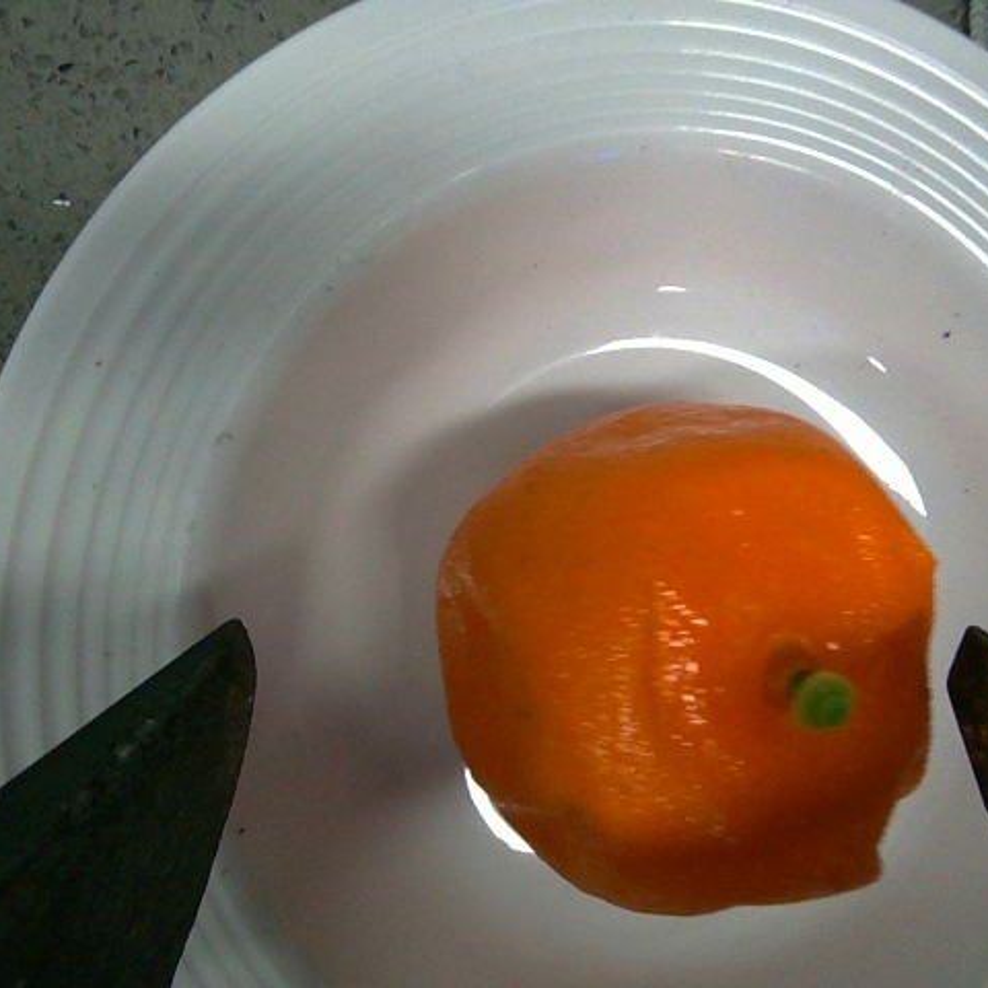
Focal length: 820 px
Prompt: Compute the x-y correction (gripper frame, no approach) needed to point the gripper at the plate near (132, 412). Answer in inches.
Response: 2.6 in to the left and 0.8 in up

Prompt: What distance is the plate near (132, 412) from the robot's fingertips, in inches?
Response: 2.9 in

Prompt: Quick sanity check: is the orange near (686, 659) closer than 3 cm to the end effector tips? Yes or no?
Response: yes

